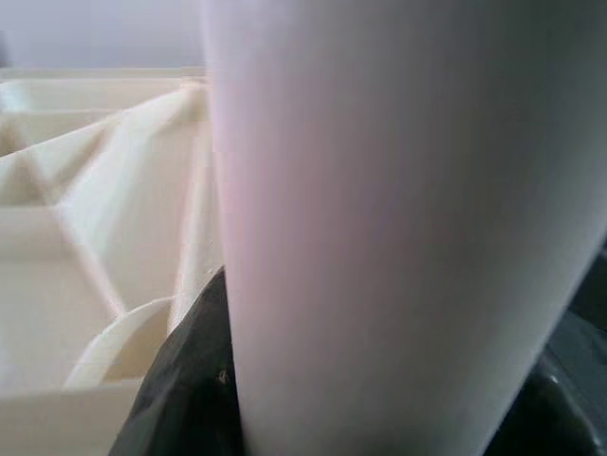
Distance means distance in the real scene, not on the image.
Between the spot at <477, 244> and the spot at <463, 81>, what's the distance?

19 mm.

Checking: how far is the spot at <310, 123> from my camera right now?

42 mm.

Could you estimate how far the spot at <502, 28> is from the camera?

35 mm.

